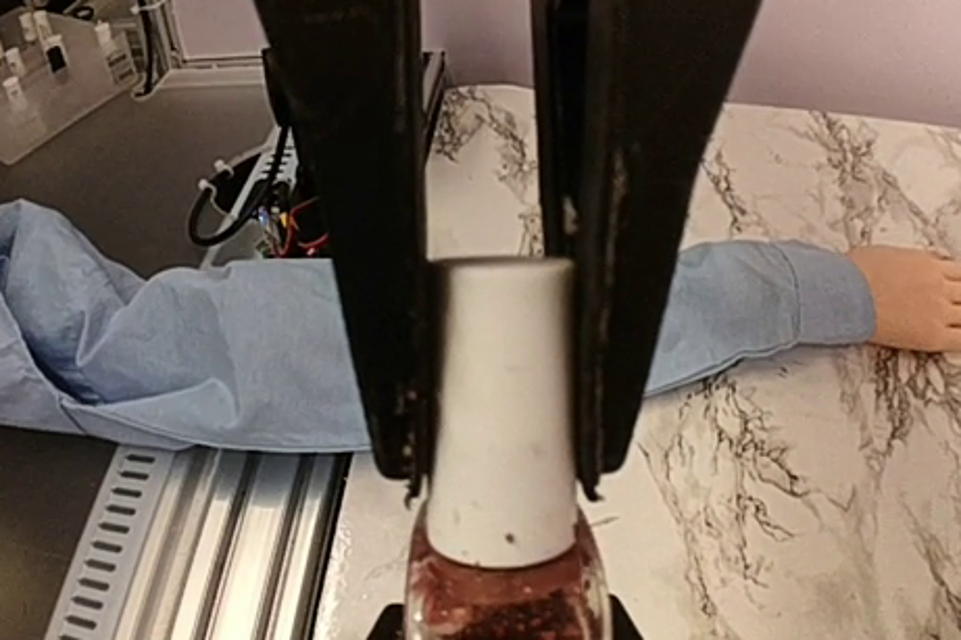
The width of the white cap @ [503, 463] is 1.3 centimetres.
